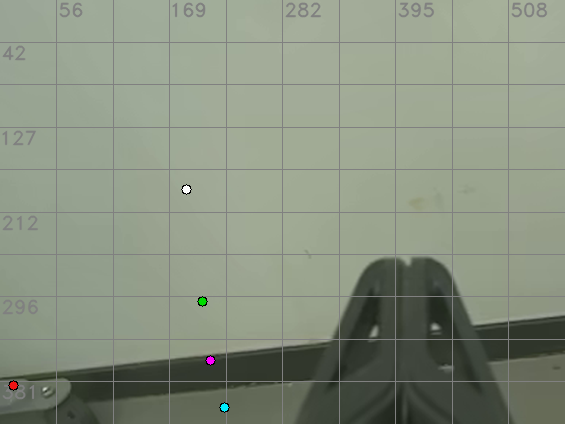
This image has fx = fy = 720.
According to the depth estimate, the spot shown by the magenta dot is 82 centimetres from the camera.
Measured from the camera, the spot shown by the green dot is 78 centimetres away.
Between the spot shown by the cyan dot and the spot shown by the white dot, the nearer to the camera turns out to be the spot shown by the white dot.
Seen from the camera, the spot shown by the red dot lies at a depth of 87 centimetres.
